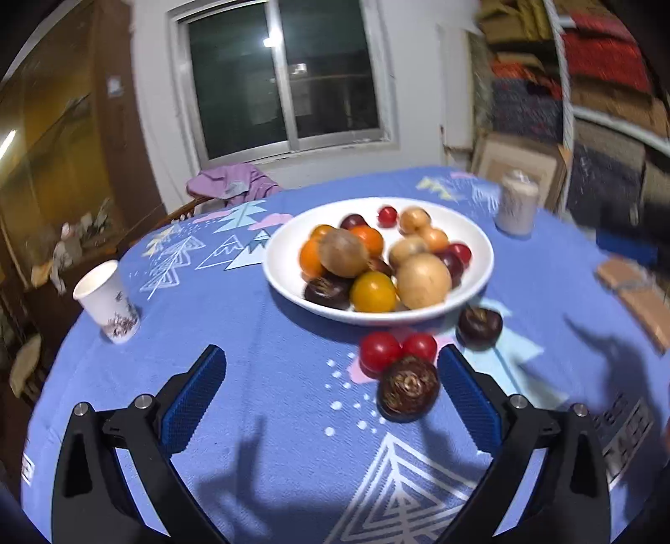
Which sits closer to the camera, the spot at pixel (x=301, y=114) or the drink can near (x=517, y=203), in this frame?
It looks like the drink can near (x=517, y=203) is nearer.
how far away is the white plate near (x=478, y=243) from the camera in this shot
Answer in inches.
10 in, roughly.
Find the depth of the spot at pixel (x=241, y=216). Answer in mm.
Roughly 481 mm from the viewpoint.
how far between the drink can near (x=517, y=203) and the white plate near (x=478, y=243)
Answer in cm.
They're about 12 cm apart.
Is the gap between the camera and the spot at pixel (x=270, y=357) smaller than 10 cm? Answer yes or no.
no
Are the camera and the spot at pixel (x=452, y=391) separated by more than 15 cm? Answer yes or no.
no
